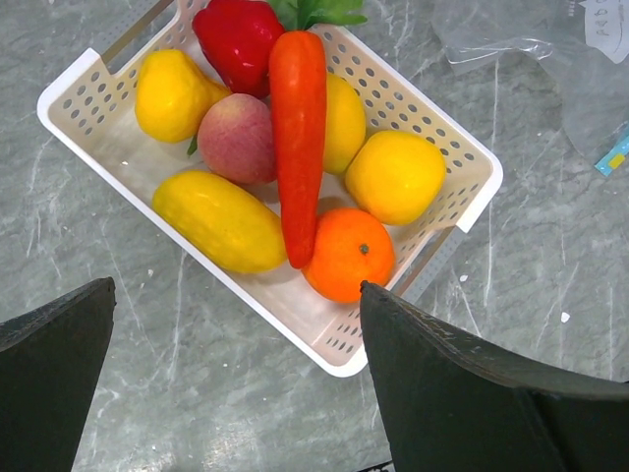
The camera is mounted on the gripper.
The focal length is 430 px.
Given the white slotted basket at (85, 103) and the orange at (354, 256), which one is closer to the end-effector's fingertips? orange
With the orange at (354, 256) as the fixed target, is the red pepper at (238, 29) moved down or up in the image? down
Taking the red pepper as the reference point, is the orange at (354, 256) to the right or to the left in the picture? right
